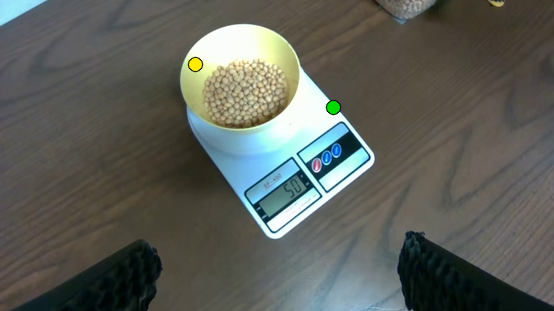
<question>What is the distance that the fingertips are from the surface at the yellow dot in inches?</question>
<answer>Looks like 9.8 inches.</answer>
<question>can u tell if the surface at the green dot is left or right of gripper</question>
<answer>Looks like right.</answer>
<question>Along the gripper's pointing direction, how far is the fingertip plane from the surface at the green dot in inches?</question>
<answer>It's 10.0 inches.</answer>
